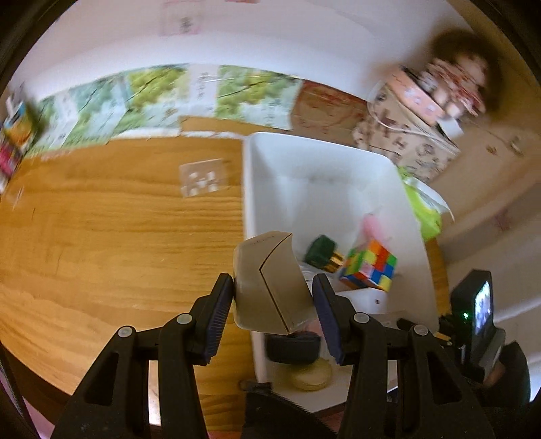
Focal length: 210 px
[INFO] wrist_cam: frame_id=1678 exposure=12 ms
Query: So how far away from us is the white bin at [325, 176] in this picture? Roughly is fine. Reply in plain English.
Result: Approximately 319 mm.
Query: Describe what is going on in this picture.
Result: A dark two-fingered gripper holds a light brown item above a white bin with several small objects in it, including a multicoloured block. The bin sits on a wooden surface, with a strip of green and blue patterned material along the far side. More items lie to the right of the bin.
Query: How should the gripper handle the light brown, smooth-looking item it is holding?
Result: Hold it steady with a gentle grip.
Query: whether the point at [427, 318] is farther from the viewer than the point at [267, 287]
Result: Yes.
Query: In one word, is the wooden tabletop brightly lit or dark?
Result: Bright
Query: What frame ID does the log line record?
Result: Frame 1678
